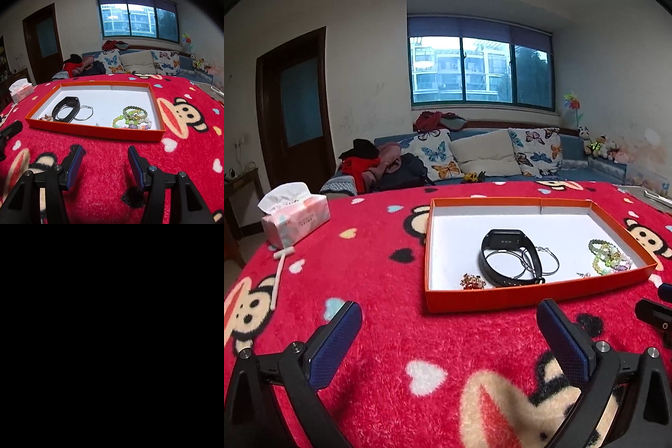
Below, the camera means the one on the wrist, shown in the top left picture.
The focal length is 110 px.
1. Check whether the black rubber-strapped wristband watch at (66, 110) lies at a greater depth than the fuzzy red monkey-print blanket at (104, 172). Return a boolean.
true
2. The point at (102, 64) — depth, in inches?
58.4 inches
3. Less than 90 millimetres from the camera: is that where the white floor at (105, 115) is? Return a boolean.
false
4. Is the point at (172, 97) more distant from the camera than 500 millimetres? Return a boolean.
false
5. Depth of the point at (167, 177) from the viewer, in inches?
2.6 inches
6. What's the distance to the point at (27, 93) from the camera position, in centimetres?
37.7 centimetres
